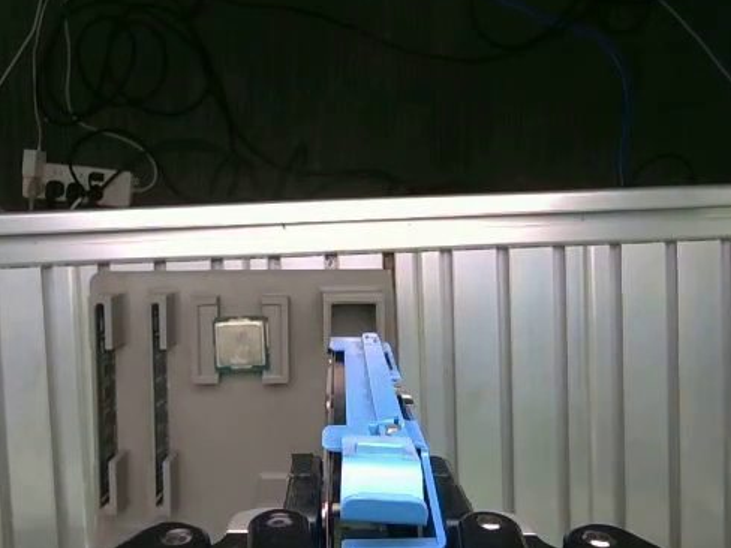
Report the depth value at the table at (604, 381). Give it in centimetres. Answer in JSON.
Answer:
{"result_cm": 43.0}
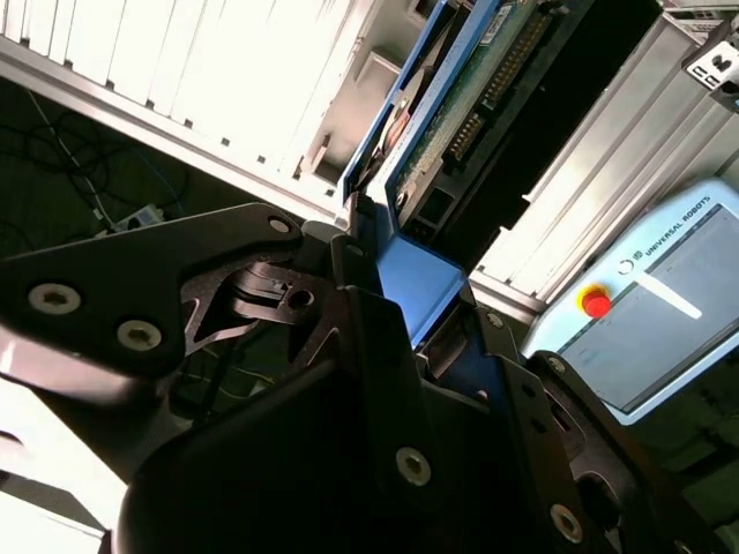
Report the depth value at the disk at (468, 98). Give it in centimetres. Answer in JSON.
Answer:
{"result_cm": 12.4}
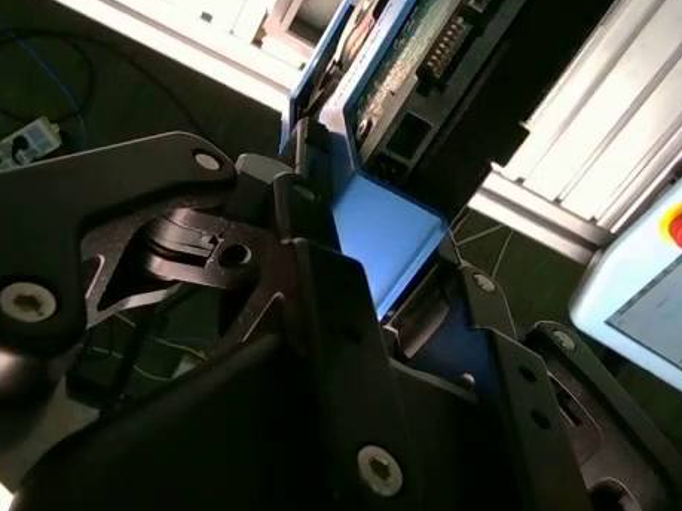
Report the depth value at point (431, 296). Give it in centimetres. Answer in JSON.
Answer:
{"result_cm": 13.2}
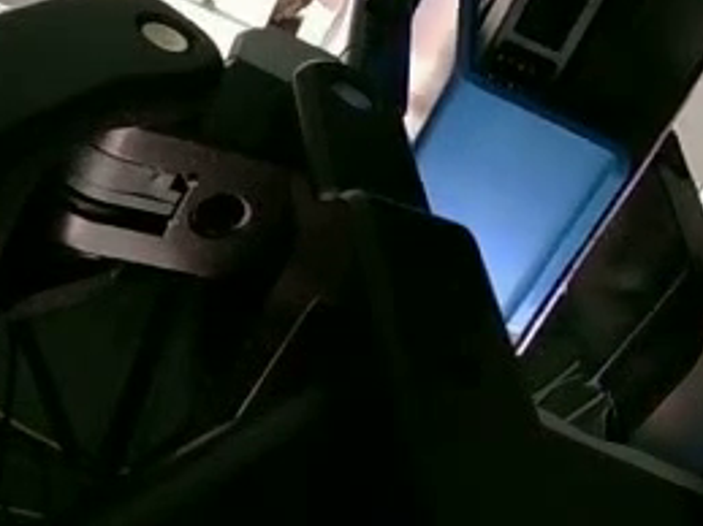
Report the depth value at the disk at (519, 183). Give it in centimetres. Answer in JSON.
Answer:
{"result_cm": 11.7}
